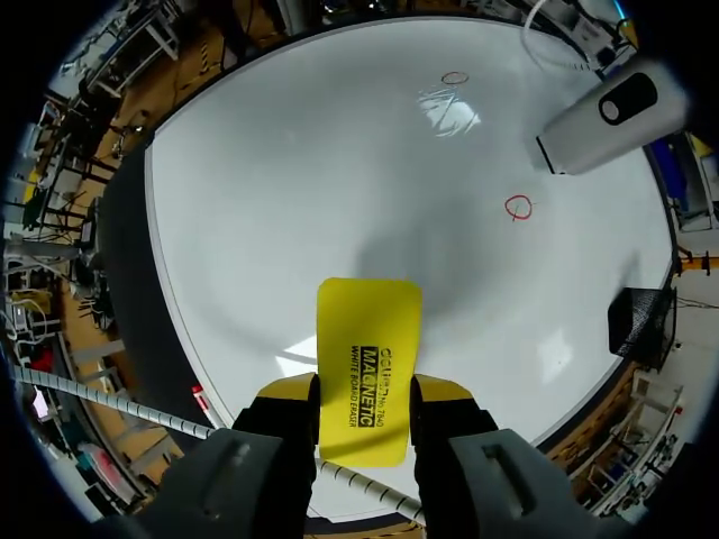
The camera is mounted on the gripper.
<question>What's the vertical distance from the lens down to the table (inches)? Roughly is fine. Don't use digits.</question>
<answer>Seven inches</answer>
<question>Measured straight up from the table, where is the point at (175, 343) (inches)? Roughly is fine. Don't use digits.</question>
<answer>Zero inches</answer>
